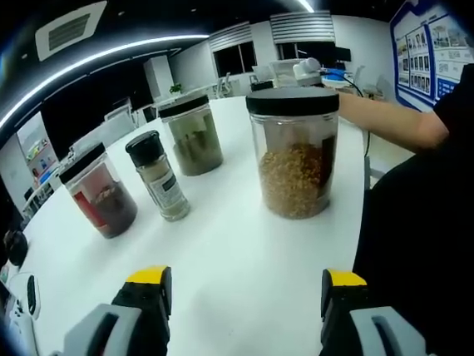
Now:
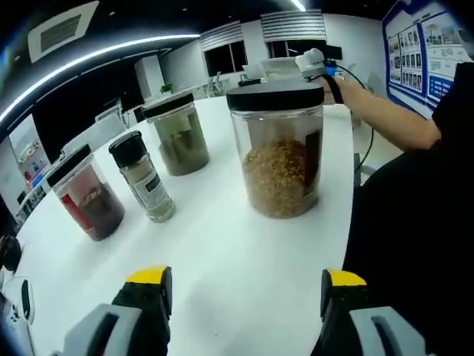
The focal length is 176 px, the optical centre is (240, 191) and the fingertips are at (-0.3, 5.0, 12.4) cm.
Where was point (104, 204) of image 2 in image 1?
[117, 202]
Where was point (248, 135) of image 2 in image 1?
[264, 138]
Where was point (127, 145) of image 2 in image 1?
[145, 144]
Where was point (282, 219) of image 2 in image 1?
[296, 219]
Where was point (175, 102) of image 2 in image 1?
[191, 103]
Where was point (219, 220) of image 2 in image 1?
[234, 219]
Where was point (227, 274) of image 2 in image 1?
[240, 274]
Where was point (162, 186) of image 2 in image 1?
[178, 186]
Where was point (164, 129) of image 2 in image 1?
[179, 129]
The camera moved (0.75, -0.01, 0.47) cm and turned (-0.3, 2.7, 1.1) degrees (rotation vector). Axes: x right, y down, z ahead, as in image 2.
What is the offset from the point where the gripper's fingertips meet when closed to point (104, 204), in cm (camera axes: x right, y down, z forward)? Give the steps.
In image 1: (117, 202)
Lens distortion: too large to triangulate
Estimated depth: about 18.3 cm
Right of the camera: about -18.4 cm
Down from the camera: about 1.7 cm
From the fingertips = (right, down, depth) - fingertips = (-18.4, 1.7, 18.3) - (-0.3, 5.0, 12.4) = (-18.1, -3.3, 5.9) cm
Is that point where the fingertips would close? no
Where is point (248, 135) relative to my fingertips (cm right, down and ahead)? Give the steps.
In image 1: (264, 138)
Lens distortion: small
With the camera's turn undone = (264, 138) rotated by (0.3, -2.7, -1.1) degrees = (255, 137)
Parallax in x = 255 - 248 = 7 px, too small to triangulate
Estimated depth: about 13.1 cm
Right of the camera = (x - centre x) * depth / focal length = (248 - 240) * 13.1 / 176 = 0.6 cm
Down from the camera = (y - centre y) * depth / focal length = (135 - 191) * 13.1 / 176 = -4.2 cm
From the fingertips = (right, down, depth) - fingertips = (0.6, -4.2, 13.1) - (-0.3, 5.0, 12.4) = (0.9, -9.2, 0.7) cm
Is that point where the fingertips would close? no
